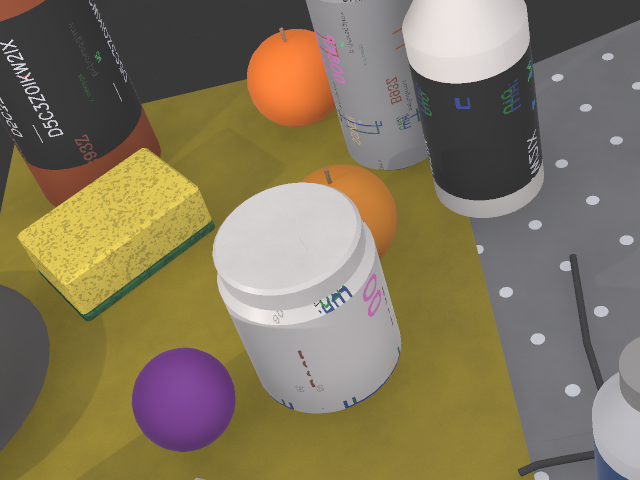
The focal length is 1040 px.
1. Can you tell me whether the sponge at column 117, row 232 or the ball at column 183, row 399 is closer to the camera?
the ball
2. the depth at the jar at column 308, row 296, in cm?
48.4 cm
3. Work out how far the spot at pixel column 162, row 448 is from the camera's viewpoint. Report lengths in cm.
56.0 cm
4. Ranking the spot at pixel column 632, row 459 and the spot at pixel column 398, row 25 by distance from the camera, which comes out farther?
the spot at pixel column 398, row 25
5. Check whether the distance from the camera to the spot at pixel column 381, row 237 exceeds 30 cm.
yes
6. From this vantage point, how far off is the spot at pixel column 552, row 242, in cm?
59.9 cm
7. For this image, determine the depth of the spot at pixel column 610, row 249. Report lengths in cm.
58.5 cm
